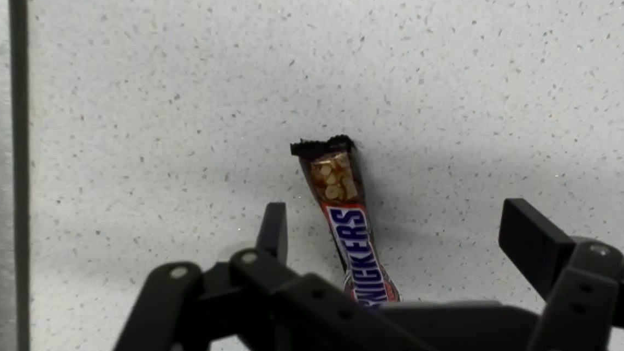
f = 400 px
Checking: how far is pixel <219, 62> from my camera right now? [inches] 8 inches
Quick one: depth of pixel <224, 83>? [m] 0.22 metres
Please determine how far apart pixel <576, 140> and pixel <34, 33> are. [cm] 31 centimetres
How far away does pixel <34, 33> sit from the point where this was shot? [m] 0.20 metres
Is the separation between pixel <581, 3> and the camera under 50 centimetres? yep
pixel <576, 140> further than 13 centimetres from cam yep
